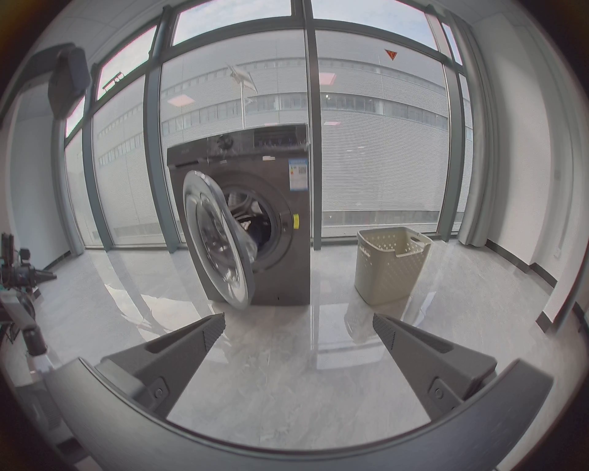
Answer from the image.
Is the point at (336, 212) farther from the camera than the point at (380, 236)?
Yes
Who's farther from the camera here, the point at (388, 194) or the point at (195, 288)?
The point at (388, 194)
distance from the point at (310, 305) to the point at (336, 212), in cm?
Approximately 86.7 centimeters
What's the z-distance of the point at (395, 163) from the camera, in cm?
Approximately 119.2 centimeters
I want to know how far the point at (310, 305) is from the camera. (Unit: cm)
Approximately 81.6 centimeters
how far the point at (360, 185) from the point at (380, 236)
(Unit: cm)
Approximately 59.9 centimeters
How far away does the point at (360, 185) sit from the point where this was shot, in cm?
Approximately 128.7 centimeters
